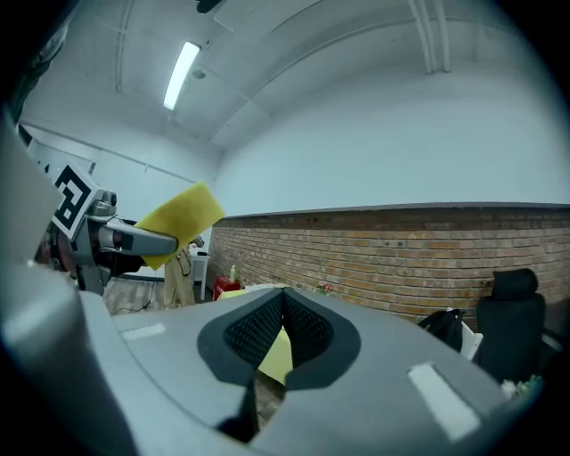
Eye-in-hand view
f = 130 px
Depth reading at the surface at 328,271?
Approximately 101 cm

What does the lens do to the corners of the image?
The wide-angle lens leaves the corners dark and makes straight lines look curved.

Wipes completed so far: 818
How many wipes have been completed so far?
818 wipes

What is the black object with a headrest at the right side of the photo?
It is an office chair.

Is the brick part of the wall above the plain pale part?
No, the brick part is below it.

